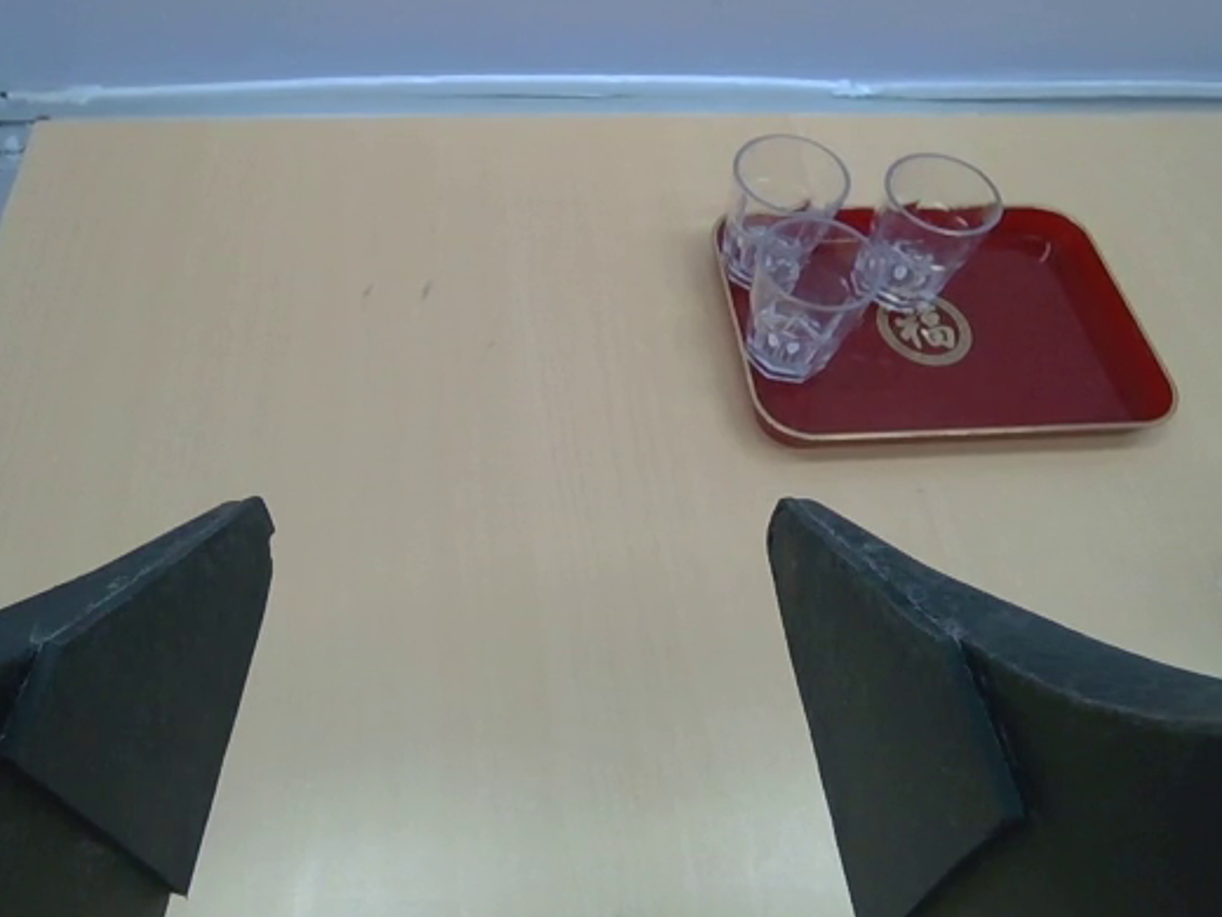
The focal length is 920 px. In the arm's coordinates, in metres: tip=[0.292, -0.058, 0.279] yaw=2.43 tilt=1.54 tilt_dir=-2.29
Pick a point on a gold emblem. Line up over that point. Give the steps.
Gold emblem: pixel (934, 335)
Going straight down, the gripper lands at: (505, 868)
Gap right in the picture ≈ 0.239 m
Gap up in the picture ≈ 0.280 m
Picture right, in the arm's axes = (cos(yaw), sin(yaw)) = (cos(2.43), sin(2.43)) = (-0.757, 0.653)
Picture up, in the arm's axes = (-sin(yaw), cos(yaw)) = (-0.653, -0.757)
Move = gap right × picture right + gap up × picture up = 0.239 × (-0.757, 0.653) + 0.280 × (-0.653, -0.757) = (-0.364, -0.056) m
Target = tip + move = (0.292, -0.058) + (-0.364, -0.056) = (-0.072, -0.114) m
Length of the move = √((-0.364)² + (-0.056)²) = 0.368 m
Already lined up (within 0.02 m)? 0.368 ≥ 0.02, so no
